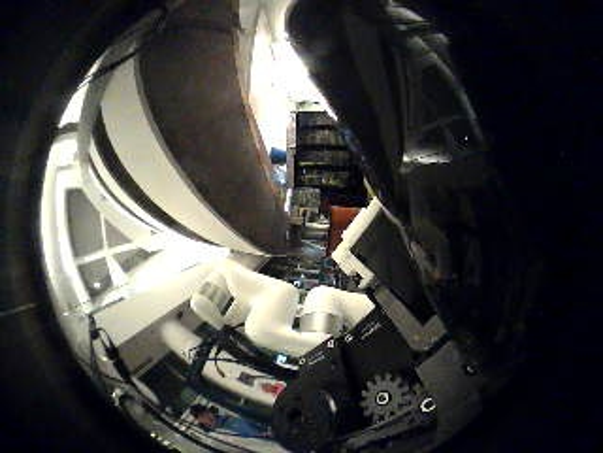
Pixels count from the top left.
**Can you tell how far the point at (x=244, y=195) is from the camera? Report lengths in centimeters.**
roughly 233.7 centimeters

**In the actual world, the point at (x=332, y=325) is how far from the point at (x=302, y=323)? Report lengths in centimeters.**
roughly 6.3 centimeters

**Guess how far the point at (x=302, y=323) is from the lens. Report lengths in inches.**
roughly 10.2 inches

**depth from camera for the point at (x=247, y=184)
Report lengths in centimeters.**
roughly 236.9 centimeters

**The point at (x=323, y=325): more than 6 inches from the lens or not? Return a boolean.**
true

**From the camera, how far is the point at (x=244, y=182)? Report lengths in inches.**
roughly 89.1 inches

